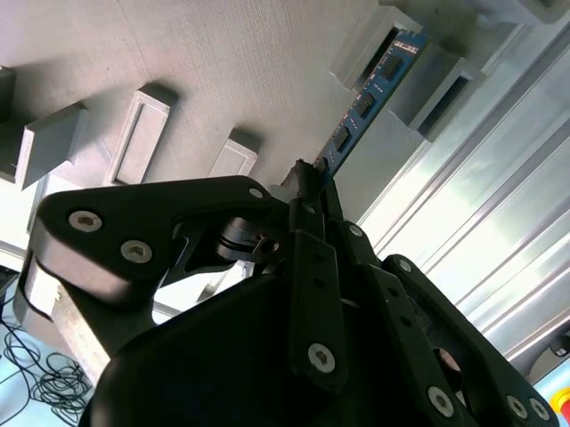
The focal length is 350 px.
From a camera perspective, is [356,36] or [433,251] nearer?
[356,36]

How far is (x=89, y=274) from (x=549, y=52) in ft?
0.694

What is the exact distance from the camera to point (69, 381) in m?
1.450

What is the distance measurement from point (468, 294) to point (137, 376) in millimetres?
248

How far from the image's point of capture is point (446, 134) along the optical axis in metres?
0.188

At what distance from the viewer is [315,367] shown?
6.4 cm

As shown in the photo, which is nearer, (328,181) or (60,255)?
(60,255)

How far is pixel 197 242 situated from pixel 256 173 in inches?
3.80

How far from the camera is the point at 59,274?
0.072 metres

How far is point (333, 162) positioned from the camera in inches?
5.91

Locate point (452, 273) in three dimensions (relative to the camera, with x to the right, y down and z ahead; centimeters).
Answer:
(11.5, 4.3, 23.8)

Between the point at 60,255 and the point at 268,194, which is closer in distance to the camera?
the point at 60,255

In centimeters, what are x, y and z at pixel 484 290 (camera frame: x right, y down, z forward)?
(14.0, 5.6, 24.5)

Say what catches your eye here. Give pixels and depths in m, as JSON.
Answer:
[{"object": "grey tray", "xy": [223, 72], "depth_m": 0.167}]

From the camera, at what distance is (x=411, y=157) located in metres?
0.195

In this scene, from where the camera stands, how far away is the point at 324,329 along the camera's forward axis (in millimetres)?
73

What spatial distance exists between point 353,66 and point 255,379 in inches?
5.04

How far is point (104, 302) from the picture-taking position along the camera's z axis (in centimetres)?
7.2
